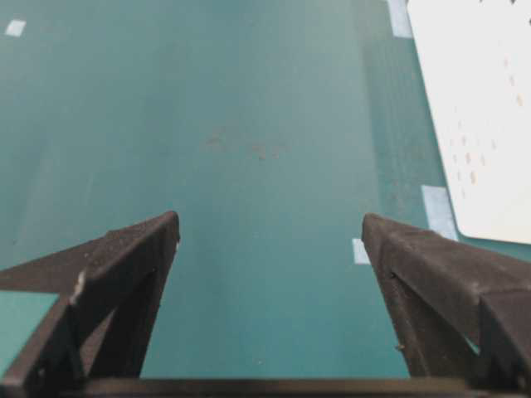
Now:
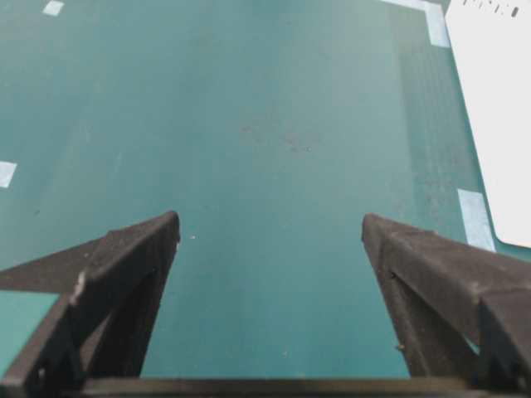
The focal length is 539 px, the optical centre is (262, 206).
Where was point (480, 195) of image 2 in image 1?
[444, 190]
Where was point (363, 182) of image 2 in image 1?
[331, 185]
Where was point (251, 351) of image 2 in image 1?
[229, 364]
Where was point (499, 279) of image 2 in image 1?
on the gripper
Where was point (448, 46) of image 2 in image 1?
[410, 36]
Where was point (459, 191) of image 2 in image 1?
[423, 187]
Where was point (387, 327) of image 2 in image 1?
[356, 329]
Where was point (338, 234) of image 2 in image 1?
[308, 240]
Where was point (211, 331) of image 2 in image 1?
[191, 347]
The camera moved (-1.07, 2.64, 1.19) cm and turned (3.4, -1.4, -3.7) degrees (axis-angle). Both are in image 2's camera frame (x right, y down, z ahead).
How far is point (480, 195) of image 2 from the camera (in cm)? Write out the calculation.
In image 1: (444, 190)
Lens distortion: small
Without the rotation = (444, 190) rotated by (-3.4, 1.4, 3.7) degrees = (459, 234)
Parallax in y = 234 − 195 = 39 px
Pixels from centre = 234 − 206 = 28 px
Depth = (focal length × move down − pixels from centre × move ahead) / parallax = (539 × 2.64 − 28 × 1.19) / 39 = (1422.96 − 33.32) / 39 = 1389.64 / 39 = 35.6 cm
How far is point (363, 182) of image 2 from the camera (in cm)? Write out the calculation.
In image 1: (331, 185)
Lens distortion: small
Without the rotation = (331, 185) rotated by (-3.4, 1.4, 3.7) degrees = (345, 222)
Parallax in y = 222 − 182 = 40 px
Pixels from centre = 222 − 206 = 16 px
Depth = (focal length × move down − pixels from centre × move ahead) / parallax = (539 × 2.64 − 16 × 1.19) / 40 = (1422.96 − 19.04) / 40 = 1403.92 / 40 = 35.1 cm
